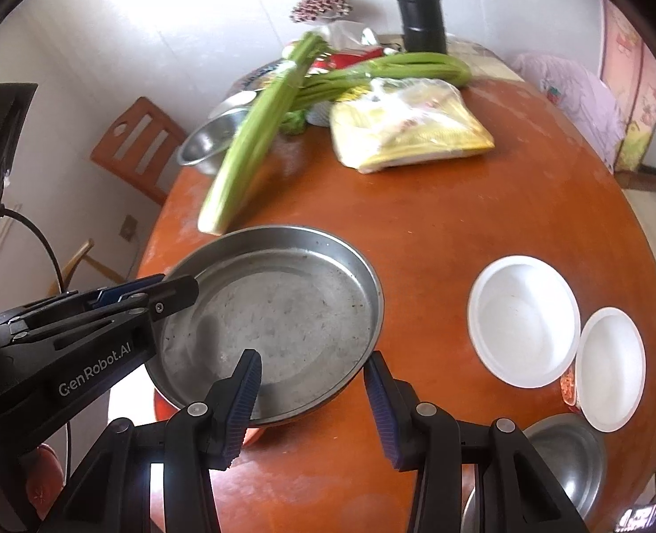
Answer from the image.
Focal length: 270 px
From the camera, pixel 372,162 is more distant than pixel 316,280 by 14.8 cm.
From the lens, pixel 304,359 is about 13.8 cm away.
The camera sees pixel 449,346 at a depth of 22.4 cm.
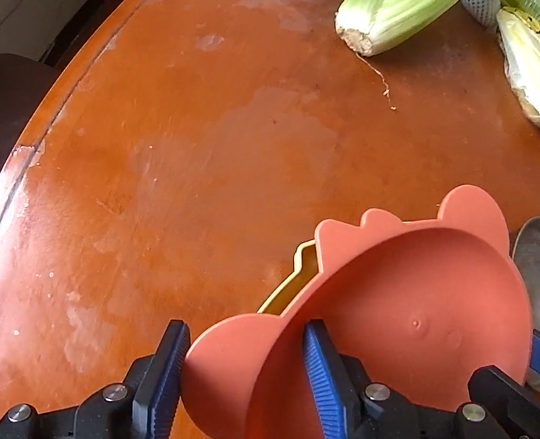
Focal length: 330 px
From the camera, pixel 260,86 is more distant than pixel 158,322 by 5.1 cm.
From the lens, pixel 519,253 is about 20.9 cm away.
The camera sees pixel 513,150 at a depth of 24.6 cm.
